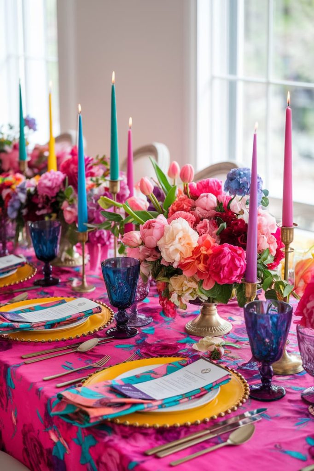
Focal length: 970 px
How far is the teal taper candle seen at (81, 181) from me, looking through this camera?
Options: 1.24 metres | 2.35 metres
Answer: 2.35 metres
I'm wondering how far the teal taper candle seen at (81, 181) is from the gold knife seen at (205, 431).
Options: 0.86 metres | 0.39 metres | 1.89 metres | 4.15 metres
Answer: 0.86 metres
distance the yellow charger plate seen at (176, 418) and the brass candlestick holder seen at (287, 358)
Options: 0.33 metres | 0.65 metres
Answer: 0.33 metres
